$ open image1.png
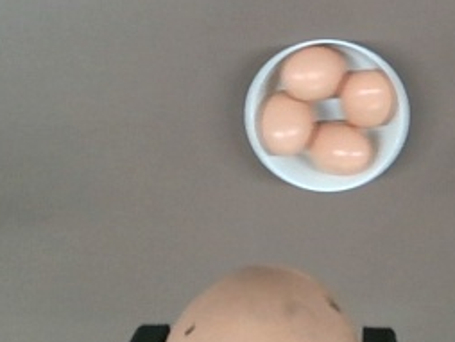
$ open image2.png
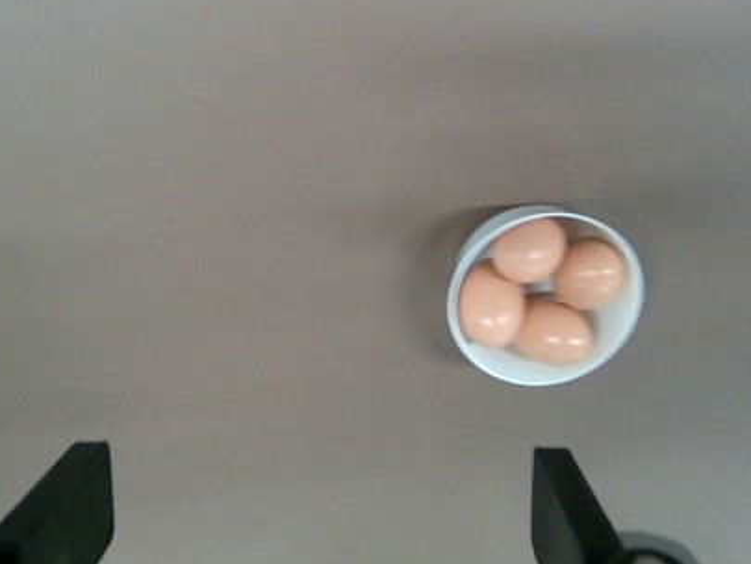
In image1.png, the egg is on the right.
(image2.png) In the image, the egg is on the right.
